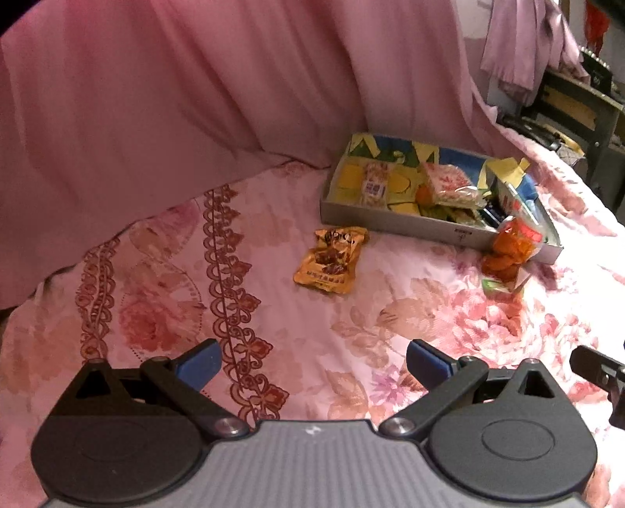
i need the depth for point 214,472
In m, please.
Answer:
approx. 0.044 meters
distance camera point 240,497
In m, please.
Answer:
approx. 0.038 meters
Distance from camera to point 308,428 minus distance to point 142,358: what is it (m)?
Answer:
approx. -0.168 meters
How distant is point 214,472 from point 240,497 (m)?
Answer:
approx. 0.008 meters
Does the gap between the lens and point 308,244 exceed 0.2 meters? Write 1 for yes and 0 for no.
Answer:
1
